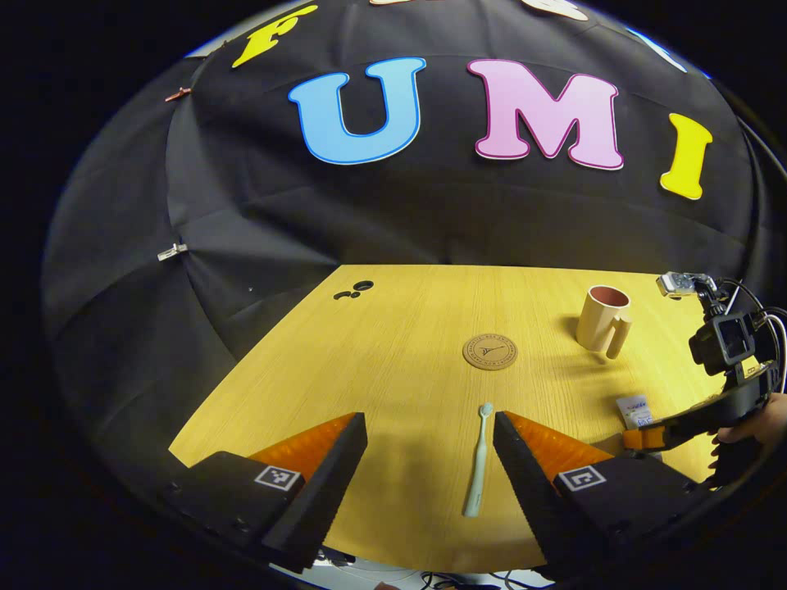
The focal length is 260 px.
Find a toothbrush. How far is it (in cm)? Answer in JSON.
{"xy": [480, 458], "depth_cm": 23.9}
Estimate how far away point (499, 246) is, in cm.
64.5
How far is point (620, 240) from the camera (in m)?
0.55
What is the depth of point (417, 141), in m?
0.48
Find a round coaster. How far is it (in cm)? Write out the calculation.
Location: (489, 352)
Opposite edges: (462, 352), (517, 352)
Apparent size = 517 - 462 = 55 px
Actual size ≈ 9.0 cm
Depth = focal length · actual size / apparent size = 260 · 9.0 / 55 = 42.5 cm
